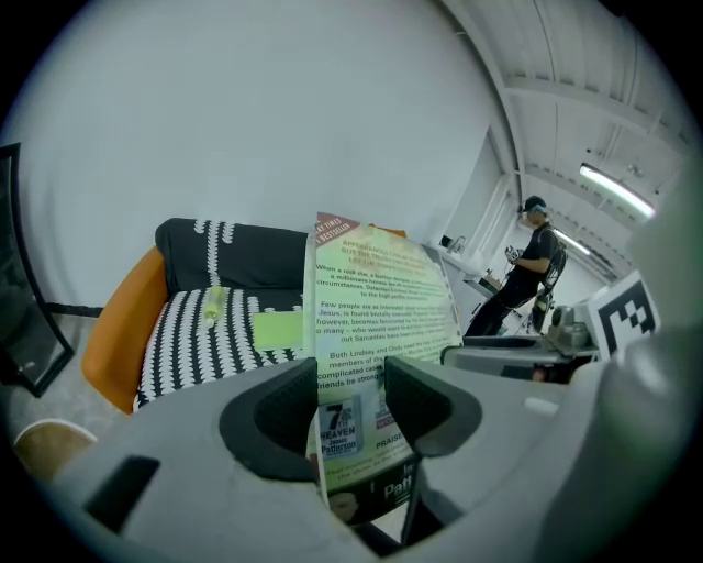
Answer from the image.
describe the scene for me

A gripper is holding a paperback with its printed cover facing the camera, in front of a small sofa with a patterned seat. On the right, a person in dark clothes and a cap stands near a counter, in a white-walled room with ceiling lights. A dark-framed object leans at the left edge.

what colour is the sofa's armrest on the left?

The armrest is orange.

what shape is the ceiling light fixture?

It's a long, thin, straight bar.

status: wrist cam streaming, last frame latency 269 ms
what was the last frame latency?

The last frame latency was 269 ms.

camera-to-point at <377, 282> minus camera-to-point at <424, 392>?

7.0 cm

